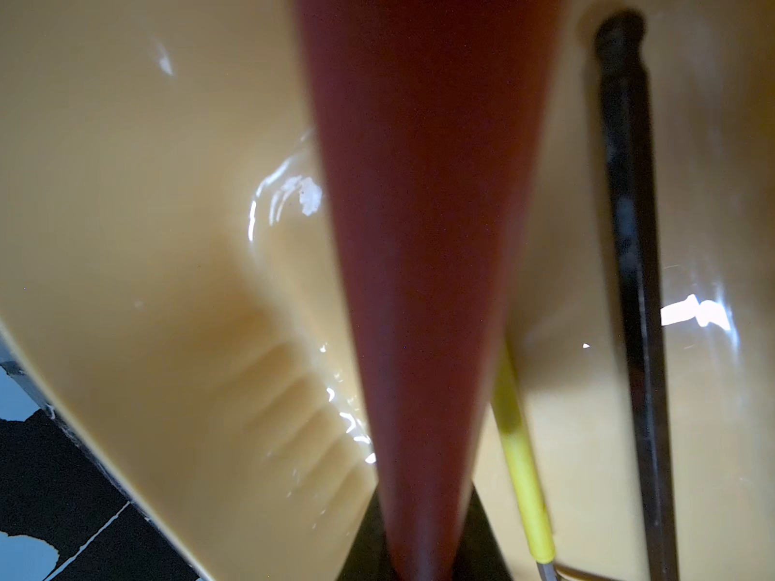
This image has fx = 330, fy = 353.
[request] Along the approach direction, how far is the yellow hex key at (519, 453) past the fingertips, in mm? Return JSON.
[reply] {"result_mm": 14}
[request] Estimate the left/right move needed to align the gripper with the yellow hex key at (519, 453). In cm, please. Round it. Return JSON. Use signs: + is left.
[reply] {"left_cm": -3}
